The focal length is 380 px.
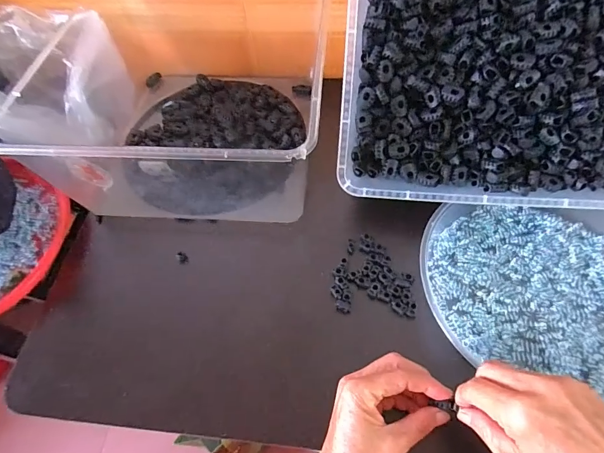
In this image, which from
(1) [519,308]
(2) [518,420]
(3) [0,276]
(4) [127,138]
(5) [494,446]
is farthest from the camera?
(4) [127,138]

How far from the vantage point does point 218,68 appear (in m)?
0.597

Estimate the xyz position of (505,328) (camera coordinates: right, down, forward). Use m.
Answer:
(0.195, 0.098, 0.354)

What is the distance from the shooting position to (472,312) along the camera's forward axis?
36.5cm

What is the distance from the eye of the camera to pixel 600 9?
0.346 metres

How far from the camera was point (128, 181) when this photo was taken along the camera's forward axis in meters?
0.494

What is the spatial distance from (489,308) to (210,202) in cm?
32.7

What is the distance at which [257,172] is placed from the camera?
476 mm

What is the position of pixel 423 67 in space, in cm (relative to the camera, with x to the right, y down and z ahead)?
(12.4, -16.2, 38.6)

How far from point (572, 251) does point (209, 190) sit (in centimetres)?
41.2

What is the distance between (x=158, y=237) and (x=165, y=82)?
0.814 ft

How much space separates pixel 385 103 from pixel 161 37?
1.200 ft

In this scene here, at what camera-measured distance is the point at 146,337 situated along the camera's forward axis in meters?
0.505

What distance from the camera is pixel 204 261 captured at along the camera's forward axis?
55.3 cm

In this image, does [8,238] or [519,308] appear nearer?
[519,308]

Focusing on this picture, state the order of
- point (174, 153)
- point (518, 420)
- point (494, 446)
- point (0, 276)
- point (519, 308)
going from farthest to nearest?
point (0, 276) > point (519, 308) > point (174, 153) > point (494, 446) > point (518, 420)

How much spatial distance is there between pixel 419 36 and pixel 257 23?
26.1cm

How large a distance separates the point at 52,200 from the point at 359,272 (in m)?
0.396

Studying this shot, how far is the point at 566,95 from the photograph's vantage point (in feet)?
1.165

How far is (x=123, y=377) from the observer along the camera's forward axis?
47.1cm

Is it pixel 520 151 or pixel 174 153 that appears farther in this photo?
pixel 520 151

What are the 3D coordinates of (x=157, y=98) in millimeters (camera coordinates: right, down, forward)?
(-221, -197, 596)

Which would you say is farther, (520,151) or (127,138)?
(127,138)
